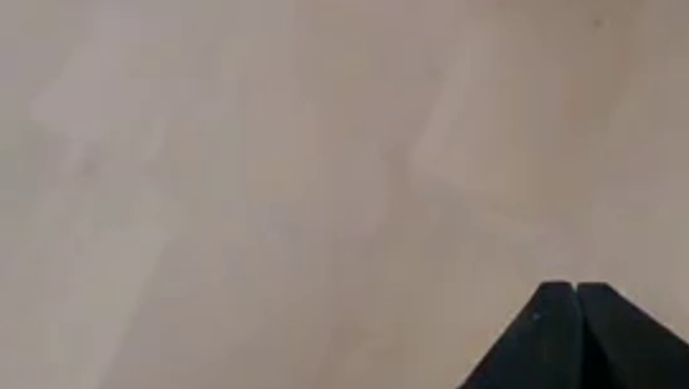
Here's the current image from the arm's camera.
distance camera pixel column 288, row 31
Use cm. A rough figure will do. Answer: 23 centimeters.
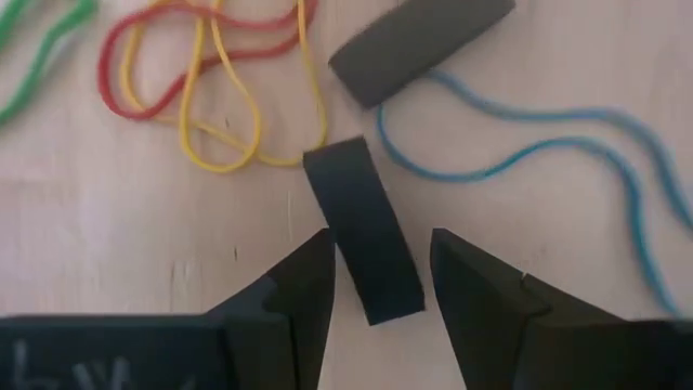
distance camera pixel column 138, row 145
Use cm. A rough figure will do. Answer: 12 centimeters.
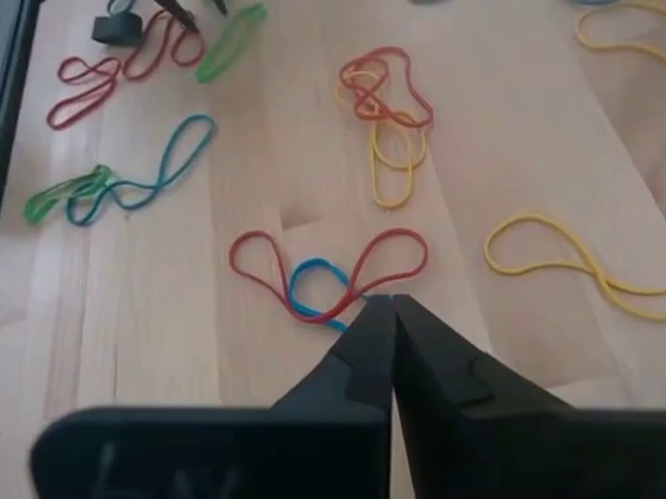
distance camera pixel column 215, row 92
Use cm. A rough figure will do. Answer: 33 centimeters.
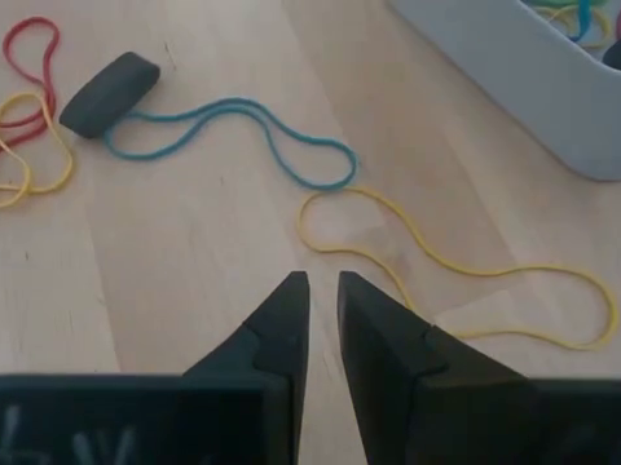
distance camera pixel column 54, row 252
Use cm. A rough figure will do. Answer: 20 centimeters.
